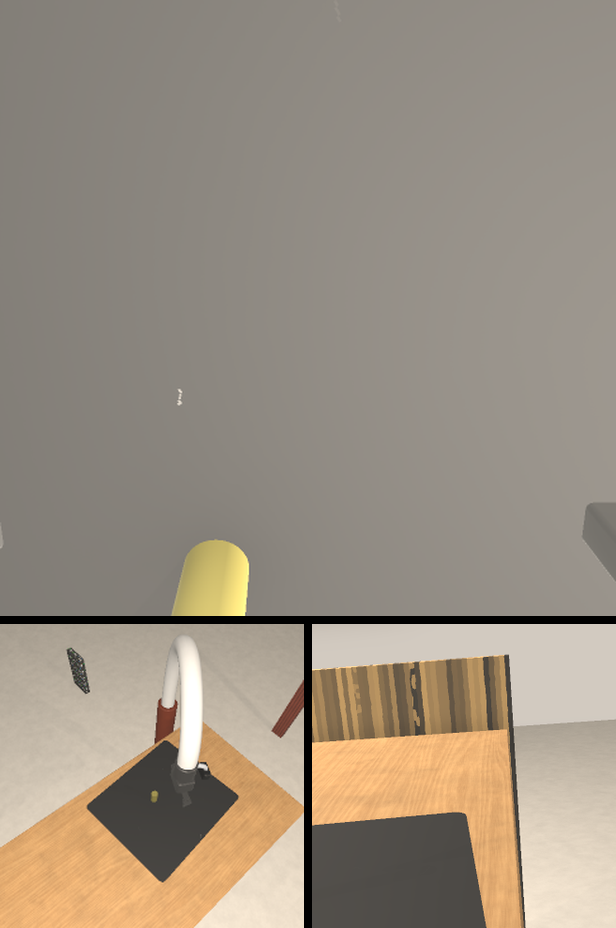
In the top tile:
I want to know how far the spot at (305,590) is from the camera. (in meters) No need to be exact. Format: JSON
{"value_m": 0.21}
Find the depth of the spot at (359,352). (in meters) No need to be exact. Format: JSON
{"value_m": 0.19}
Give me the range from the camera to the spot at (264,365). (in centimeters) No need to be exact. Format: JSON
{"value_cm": 19}
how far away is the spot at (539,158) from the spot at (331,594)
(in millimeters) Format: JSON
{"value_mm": 163}
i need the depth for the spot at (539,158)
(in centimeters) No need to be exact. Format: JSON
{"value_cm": 18}
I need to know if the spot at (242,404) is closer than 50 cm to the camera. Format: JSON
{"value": true}
